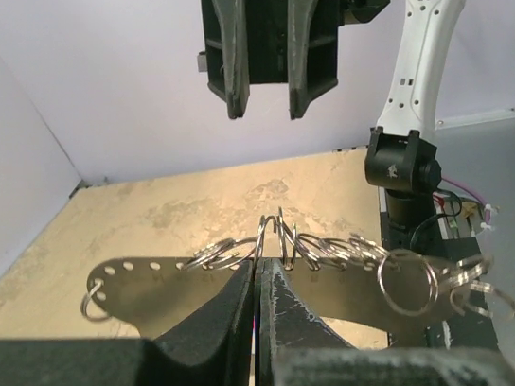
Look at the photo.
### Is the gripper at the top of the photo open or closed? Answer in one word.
Open

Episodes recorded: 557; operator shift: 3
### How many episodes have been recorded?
557 episodes have been recorded.

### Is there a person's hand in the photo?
No, there is no person's hand in the photo.

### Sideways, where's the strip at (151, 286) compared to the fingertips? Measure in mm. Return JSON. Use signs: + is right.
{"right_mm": -40}

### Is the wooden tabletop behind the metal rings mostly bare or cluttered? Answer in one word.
Bare

